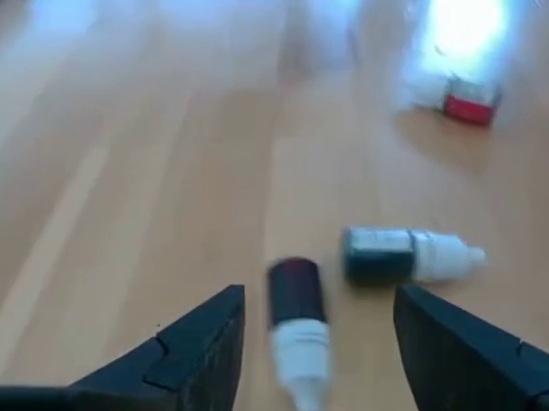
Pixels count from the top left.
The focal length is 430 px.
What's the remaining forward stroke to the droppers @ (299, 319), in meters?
Around 0.014 meters forward.

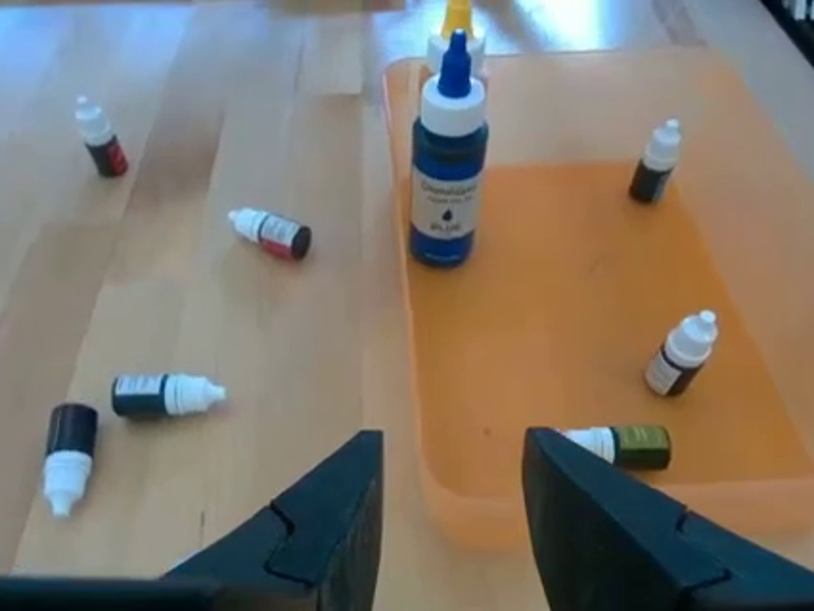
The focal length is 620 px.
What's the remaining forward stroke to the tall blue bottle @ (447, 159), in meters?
Around 0.189 meters forward.

